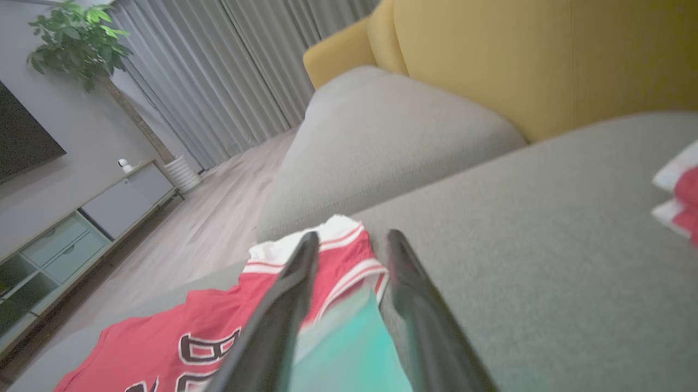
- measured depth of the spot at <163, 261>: 162.7 centimetres.
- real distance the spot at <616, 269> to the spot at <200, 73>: 394.5 centimetres.
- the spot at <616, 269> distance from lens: 15.6 centimetres.
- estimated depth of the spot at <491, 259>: 19.8 centimetres.
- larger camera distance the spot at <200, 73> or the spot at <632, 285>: The spot at <200, 73>.
